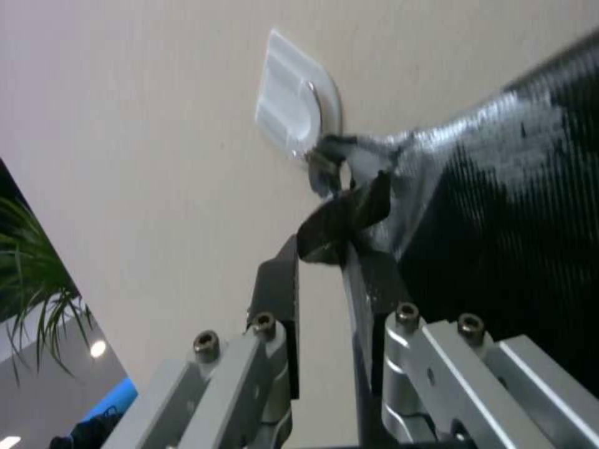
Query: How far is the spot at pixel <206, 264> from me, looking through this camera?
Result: 11.1 inches.
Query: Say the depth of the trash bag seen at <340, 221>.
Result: 4.5 inches.
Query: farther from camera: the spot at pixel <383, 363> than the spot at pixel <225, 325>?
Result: No.
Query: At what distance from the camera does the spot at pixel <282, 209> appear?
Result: 7.7 inches.
